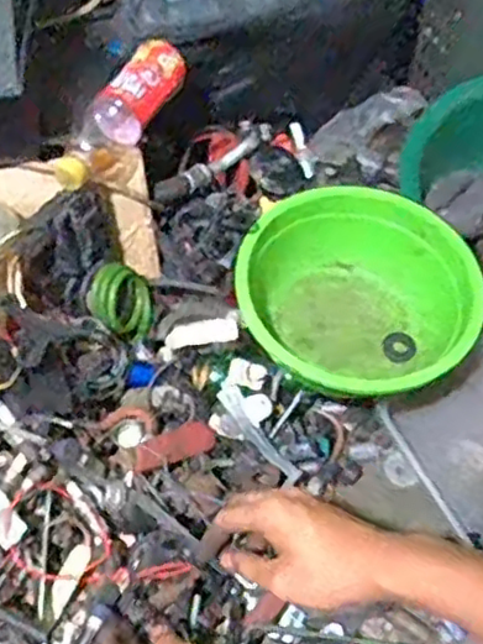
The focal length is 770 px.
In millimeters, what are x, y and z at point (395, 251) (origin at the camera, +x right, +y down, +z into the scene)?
(153, -68, 798)

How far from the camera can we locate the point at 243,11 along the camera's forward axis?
90.2 cm

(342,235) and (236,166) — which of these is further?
(236,166)

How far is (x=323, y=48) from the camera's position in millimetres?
974

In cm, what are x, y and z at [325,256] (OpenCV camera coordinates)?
(8.4, -6.5, 80.4)

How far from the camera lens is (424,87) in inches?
39.59

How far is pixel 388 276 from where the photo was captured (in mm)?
801

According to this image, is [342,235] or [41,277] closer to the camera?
[41,277]

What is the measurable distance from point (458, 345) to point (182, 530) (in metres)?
0.295

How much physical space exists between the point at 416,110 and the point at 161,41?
1.149ft

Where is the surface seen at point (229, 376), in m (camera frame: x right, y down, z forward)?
(-0.013, 0.055, 0.760)

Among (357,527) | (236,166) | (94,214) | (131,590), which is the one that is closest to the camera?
(357,527)

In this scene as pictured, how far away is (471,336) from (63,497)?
1.280ft

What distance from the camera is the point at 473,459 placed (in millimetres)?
784

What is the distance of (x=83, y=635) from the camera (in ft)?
2.022

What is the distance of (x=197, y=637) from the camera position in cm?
65.0

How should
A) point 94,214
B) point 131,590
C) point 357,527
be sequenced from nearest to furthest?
point 357,527 < point 131,590 < point 94,214

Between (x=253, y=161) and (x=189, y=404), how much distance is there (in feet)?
1.022

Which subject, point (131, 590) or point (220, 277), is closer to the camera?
point (131, 590)

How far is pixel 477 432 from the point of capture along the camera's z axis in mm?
798

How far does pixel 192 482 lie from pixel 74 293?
212 millimetres

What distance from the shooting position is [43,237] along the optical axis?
2.314 feet

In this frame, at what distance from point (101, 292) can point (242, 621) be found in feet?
1.098
